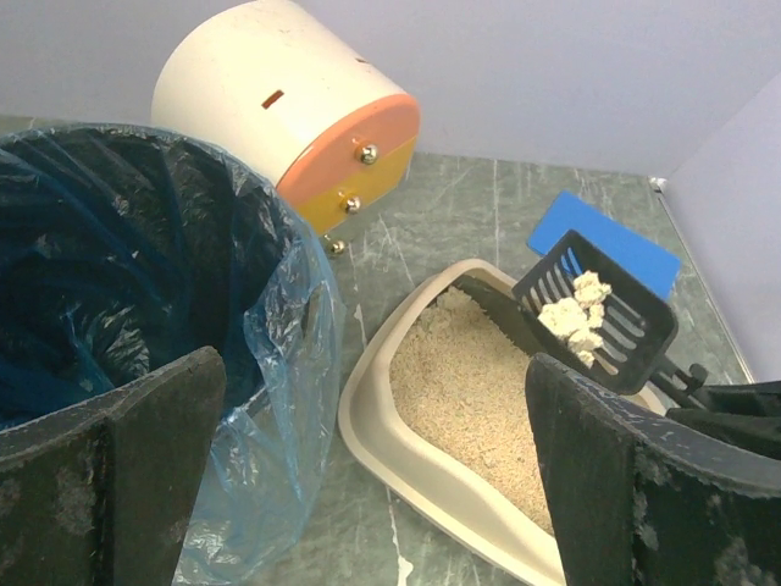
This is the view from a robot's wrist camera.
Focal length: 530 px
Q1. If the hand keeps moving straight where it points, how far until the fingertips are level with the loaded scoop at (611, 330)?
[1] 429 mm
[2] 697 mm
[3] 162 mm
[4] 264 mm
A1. 3

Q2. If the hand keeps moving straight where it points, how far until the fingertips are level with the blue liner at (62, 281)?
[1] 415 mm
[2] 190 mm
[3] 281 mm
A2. 2

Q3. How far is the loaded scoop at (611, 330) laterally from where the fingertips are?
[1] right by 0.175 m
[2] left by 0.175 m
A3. 1

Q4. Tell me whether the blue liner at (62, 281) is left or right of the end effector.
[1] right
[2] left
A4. 2

